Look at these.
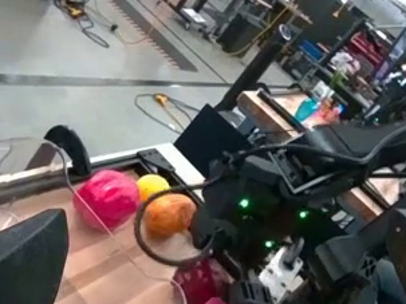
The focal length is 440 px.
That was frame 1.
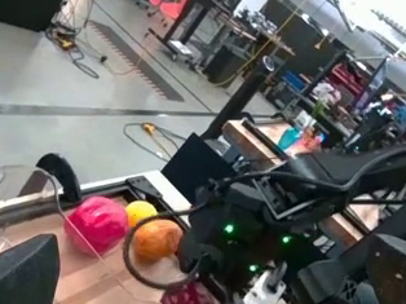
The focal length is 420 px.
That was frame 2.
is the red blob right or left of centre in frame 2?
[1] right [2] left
[2] left
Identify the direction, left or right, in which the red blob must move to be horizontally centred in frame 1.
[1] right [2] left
[1] right
